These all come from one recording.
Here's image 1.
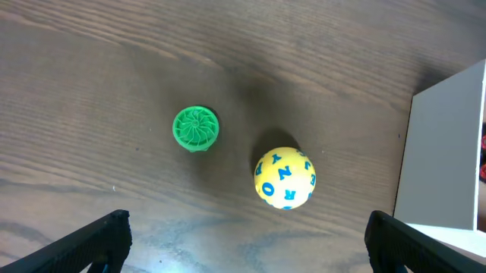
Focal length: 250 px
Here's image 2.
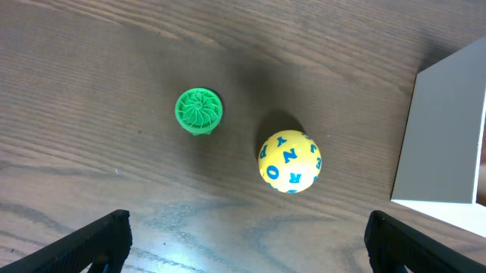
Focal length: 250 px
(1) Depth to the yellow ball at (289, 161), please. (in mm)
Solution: 234
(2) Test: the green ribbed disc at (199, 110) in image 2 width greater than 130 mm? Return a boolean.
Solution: false
